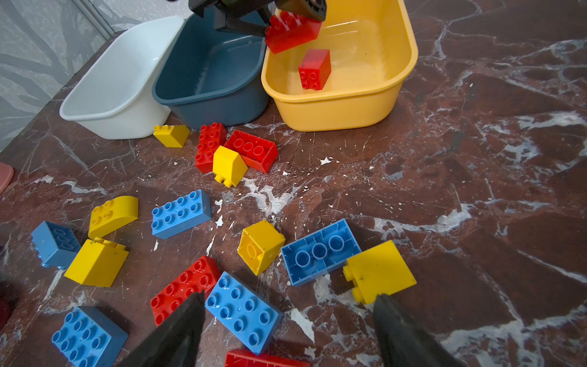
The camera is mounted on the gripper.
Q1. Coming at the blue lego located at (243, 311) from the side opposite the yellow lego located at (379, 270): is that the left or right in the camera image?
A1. Left

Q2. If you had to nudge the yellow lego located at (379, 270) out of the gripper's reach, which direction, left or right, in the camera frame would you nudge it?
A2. Right

